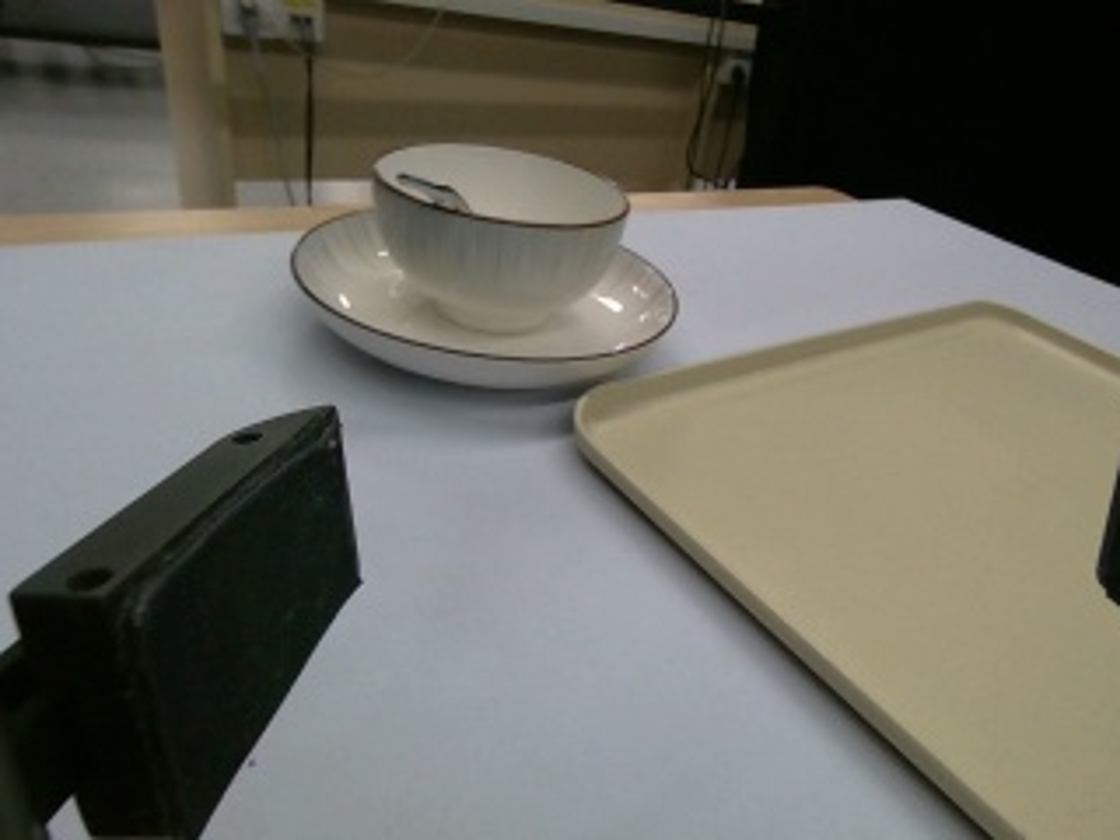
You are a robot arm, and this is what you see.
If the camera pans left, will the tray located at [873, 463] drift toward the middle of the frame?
no
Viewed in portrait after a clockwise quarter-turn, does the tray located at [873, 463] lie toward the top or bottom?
bottom
